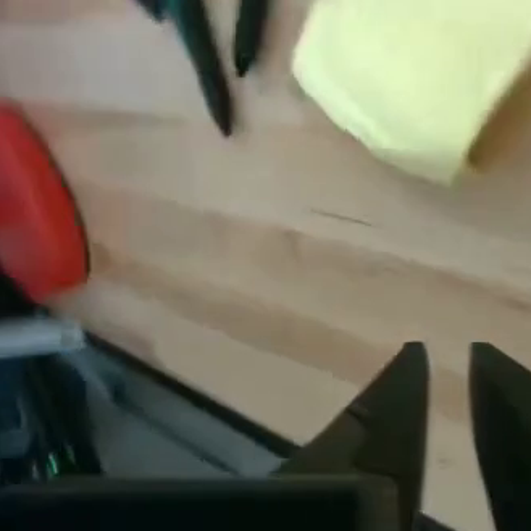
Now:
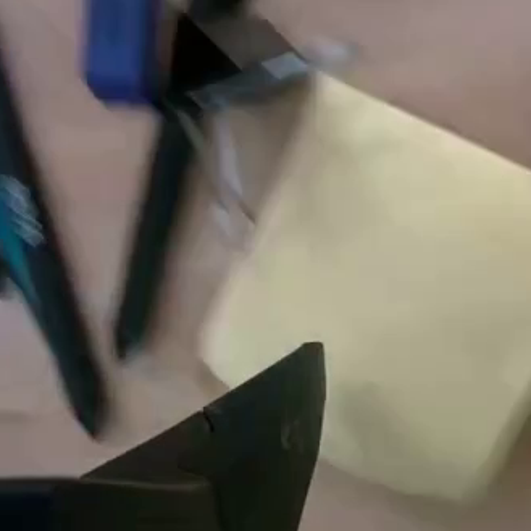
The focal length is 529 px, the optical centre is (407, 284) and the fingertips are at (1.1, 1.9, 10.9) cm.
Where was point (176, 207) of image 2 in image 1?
out of view
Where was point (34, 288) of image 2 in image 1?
[179, 10]
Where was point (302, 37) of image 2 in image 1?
out of view
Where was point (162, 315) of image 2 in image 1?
[267, 37]
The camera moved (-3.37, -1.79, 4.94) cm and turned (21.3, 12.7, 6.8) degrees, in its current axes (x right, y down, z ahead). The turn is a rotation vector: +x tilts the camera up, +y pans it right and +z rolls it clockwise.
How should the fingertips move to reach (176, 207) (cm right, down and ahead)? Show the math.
Same point in image 1: out of view, so can't triangulate
Depth by eye: about 14.5 cm
Right of the camera = (x - centre x) * depth / focal length = (176 - 407) * 14.5 / 529 = -6.3 cm
Down from the camera = (y - centre y) * depth / focal length = (207 - 284) * 14.5 / 529 = -2.1 cm
From the fingertips = (right, down, depth) - fingertips = (-6.3, -2.1, 14.5) - (1.1, 1.9, 10.9) = (-7.4, -4.0, 3.6) cm
Would closing now pinch that exact spot? no
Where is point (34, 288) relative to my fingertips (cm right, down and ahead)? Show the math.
Same point in image 1: (179, 10)
Lens distortion: too large to triangulate
Depth by eye: about 15.8 cm
Right of the camera: about -11.3 cm
Down from the camera: about 0.1 cm
From the fingertips = (right, down, depth) - fingertips = (-11.3, 0.1, 15.8) - (1.1, 1.9, 10.9) = (-12.4, -1.8, 4.9) cm
Would closing now pinch that exact spot? no
